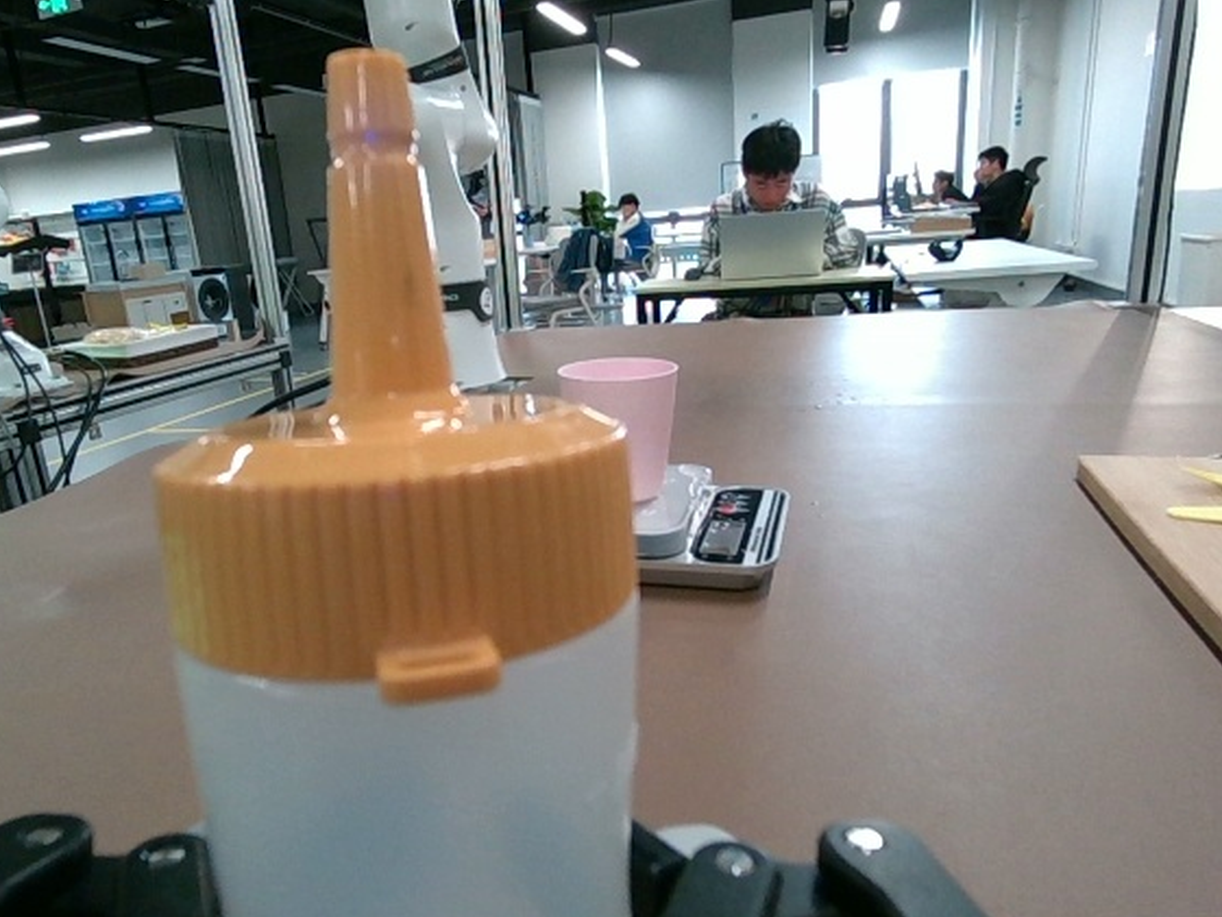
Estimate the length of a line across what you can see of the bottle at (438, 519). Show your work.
Real size ≈ 4.8 cm
Edge pixels: (157, 519), (630, 519)
Size in pixels = 630 - 157 = 473 px
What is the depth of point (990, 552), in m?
0.514
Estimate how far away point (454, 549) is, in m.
0.076
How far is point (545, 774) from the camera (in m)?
0.082
